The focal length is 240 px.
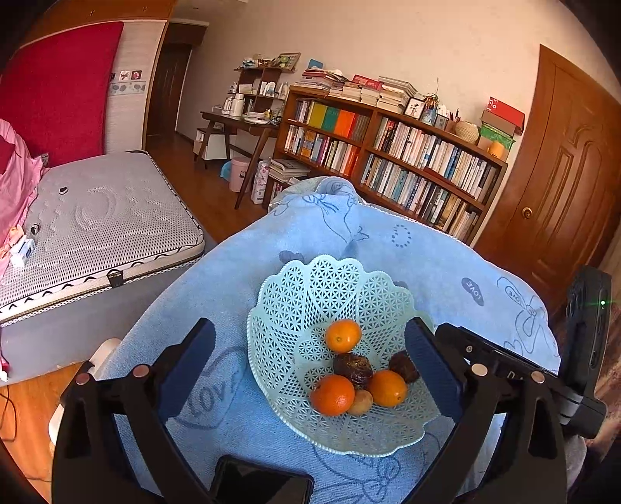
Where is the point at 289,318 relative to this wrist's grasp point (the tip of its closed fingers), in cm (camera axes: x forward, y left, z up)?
(11.6, 2.0, -3.3)

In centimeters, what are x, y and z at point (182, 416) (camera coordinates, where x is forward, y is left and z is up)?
(12.0, 8.7, -11.2)

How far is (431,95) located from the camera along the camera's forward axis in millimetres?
1018

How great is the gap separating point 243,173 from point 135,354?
2352 mm

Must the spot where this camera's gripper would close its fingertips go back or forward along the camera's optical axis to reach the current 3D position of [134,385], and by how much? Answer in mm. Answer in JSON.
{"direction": "back", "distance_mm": 76}

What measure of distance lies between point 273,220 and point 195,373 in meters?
0.276

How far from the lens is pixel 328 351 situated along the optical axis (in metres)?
0.242

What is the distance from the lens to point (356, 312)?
0.944 ft

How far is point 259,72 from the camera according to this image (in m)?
1.994

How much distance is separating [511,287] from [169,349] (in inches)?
29.03

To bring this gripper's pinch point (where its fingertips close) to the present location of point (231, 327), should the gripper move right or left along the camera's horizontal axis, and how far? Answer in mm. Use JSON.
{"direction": "left", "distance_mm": 64}

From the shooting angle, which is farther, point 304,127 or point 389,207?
point 304,127

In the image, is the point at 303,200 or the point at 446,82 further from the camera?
the point at 446,82

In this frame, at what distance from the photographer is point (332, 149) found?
63.31 inches

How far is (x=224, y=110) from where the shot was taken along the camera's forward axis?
6.818 feet

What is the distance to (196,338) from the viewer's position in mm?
89

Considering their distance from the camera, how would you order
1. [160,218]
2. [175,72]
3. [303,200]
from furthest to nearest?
[175,72], [160,218], [303,200]

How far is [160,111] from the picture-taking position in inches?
147.05

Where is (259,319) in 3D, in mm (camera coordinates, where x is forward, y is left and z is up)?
(202, 42, -58)

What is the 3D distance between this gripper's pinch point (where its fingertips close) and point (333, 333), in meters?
0.109

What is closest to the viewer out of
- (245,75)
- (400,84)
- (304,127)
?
(400,84)

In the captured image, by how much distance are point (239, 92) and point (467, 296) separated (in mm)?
2807

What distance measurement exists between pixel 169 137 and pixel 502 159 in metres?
4.944

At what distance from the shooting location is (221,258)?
0.254 m

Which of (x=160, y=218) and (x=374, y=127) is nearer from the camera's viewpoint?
(x=160, y=218)

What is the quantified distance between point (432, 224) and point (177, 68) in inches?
223.69

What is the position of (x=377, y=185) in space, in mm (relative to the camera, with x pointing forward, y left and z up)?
(1442, -446, 435)
